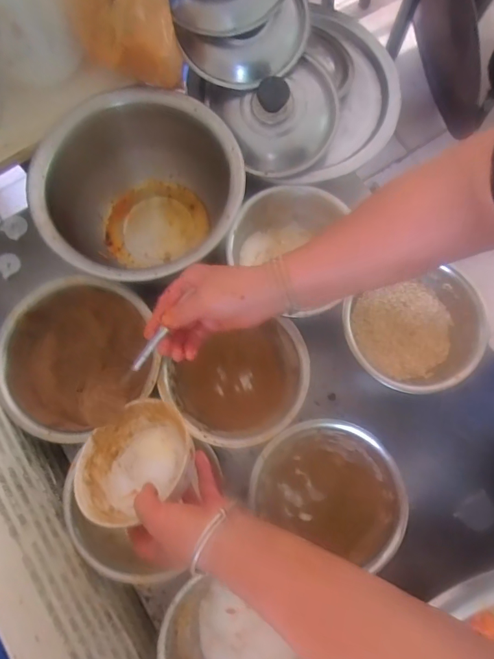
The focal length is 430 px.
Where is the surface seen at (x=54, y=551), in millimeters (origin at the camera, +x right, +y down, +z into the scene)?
(-201, 233, 453)

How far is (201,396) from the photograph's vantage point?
0.614m

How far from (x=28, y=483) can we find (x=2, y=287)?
32.3cm

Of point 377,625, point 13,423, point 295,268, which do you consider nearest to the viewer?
point 377,625

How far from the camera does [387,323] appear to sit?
2.101ft

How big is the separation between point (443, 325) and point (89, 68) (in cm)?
60.0

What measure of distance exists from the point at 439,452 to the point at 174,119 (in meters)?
0.596

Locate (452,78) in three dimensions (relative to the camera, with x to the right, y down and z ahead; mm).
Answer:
(603, -739, 1272)

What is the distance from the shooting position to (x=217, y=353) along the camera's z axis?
63.0 cm

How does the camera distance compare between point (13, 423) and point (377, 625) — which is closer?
point (377, 625)

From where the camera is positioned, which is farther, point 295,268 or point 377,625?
point 295,268

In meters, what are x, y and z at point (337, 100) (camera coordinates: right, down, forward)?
(0.134, -0.338, 0.640)

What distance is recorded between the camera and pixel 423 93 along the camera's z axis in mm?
1441

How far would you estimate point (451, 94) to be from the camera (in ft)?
4.330

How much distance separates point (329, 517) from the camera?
57.3 cm

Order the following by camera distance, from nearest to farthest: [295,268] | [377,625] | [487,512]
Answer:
[377,625]
[295,268]
[487,512]

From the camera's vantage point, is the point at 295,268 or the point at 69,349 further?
the point at 69,349

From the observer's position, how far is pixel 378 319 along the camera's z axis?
643 millimetres

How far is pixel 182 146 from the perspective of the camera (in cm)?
64.5

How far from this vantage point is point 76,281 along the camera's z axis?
57.2cm

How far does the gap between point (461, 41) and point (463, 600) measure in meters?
1.333

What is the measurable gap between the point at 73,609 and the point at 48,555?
0.058 meters

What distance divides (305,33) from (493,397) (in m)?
0.581
